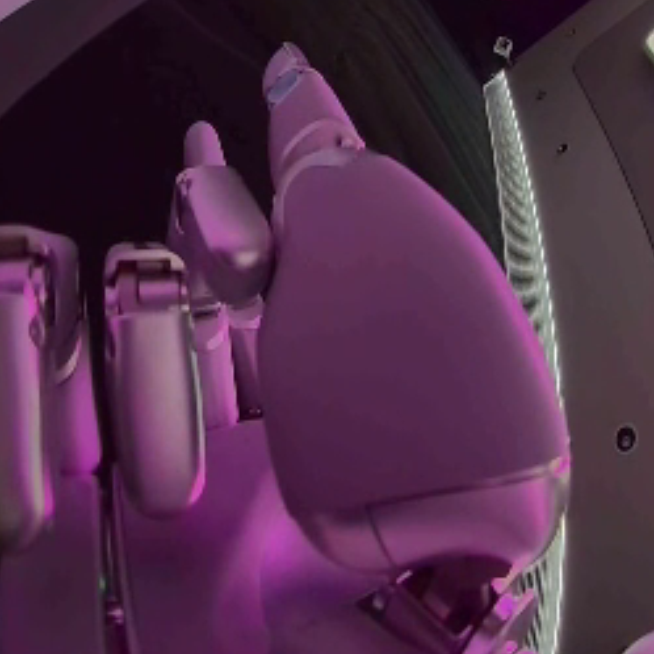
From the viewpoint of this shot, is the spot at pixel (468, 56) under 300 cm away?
Yep.
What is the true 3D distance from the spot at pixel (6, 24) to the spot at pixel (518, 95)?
2846 mm.
